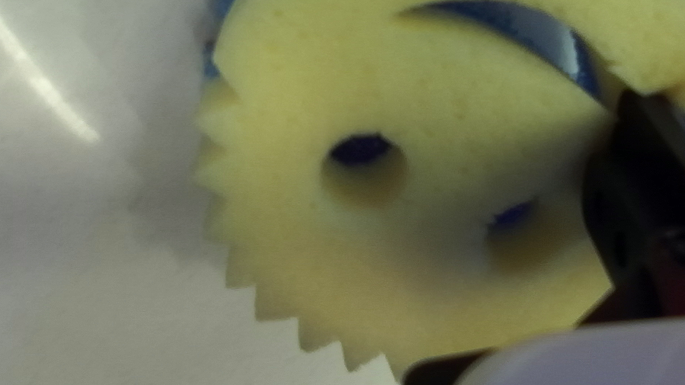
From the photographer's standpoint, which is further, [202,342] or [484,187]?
[202,342]

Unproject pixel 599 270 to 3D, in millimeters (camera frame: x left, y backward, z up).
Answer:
(-51, -161, -15)

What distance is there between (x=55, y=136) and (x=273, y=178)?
0.05 meters

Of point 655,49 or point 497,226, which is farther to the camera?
point 497,226

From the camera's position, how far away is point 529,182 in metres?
0.15

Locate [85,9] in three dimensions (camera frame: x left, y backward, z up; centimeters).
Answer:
(5.1, -15.9, 3.6)

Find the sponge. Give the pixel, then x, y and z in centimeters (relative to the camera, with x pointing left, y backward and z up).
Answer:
[402, 78], at (-1.0, -14.0, 2.0)

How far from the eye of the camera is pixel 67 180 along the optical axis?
0.574 ft

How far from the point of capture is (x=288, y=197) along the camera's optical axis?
5.95 inches

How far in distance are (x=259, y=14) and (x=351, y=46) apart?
0.02 metres

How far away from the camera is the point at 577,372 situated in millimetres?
75

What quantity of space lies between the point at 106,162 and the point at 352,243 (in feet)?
0.19

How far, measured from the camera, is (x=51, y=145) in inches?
6.72

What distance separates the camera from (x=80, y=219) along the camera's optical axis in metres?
0.18

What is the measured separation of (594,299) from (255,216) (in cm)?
7.0

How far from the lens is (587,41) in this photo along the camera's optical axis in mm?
138

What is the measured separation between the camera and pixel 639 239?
0.404 ft
